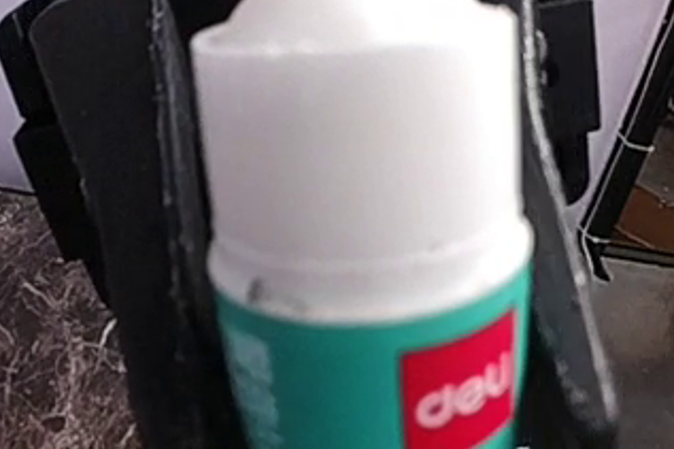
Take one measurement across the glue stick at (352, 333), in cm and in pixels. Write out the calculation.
True size ≈ 2.1 cm
Endpoints: (224, 342), (525, 322)
Size in pixels = √((525 - 224)² + (342 - 322)²) = 302 px
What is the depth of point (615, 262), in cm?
87.3
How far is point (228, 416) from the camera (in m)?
0.060
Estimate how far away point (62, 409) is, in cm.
47.2
